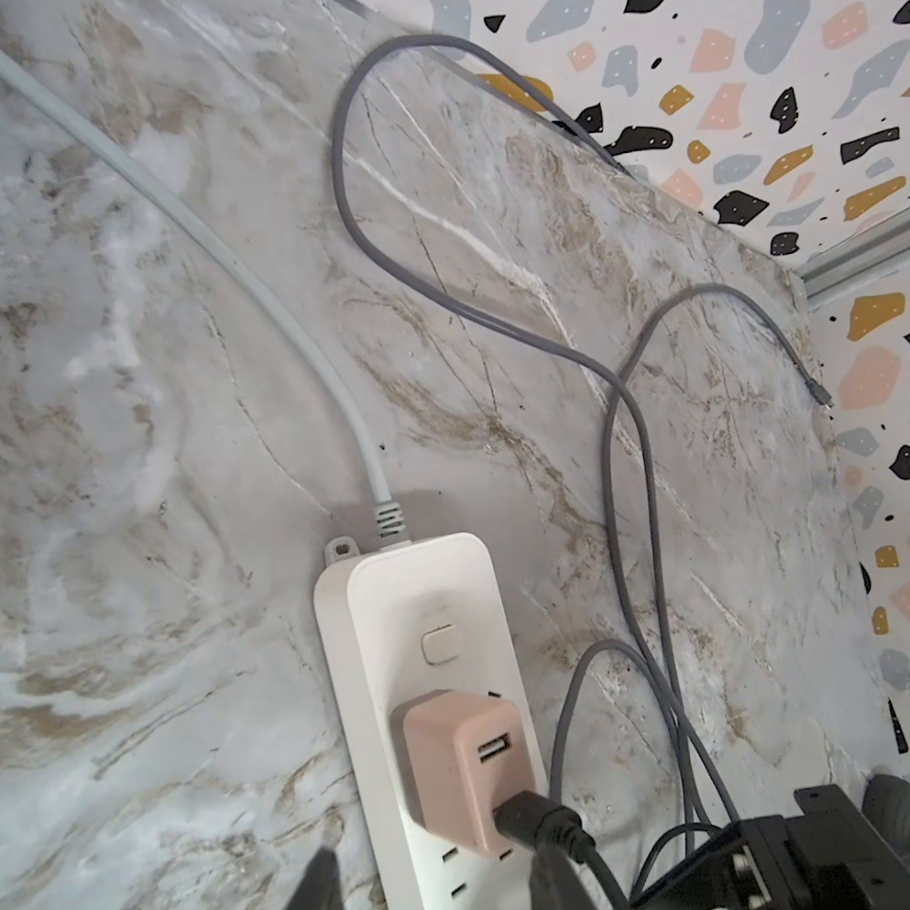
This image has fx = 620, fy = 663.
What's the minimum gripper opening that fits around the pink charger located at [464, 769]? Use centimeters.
3.9cm or so.
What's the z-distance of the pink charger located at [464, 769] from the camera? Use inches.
7.5in.
